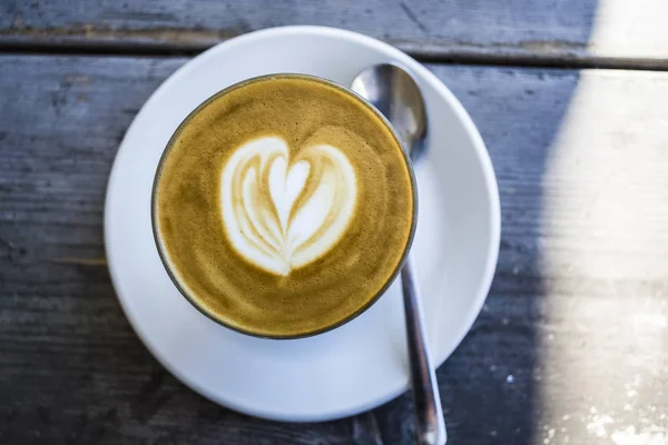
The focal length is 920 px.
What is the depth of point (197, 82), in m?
0.34
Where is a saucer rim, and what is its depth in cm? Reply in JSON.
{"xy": [481, 159], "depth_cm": 32.4}
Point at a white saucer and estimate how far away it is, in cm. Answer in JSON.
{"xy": [355, 344], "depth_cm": 32.4}
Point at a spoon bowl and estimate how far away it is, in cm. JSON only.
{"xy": [395, 101], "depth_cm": 33.7}
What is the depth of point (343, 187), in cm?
30.9
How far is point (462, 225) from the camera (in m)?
0.33
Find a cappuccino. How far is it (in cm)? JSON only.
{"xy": [284, 206], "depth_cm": 31.0}
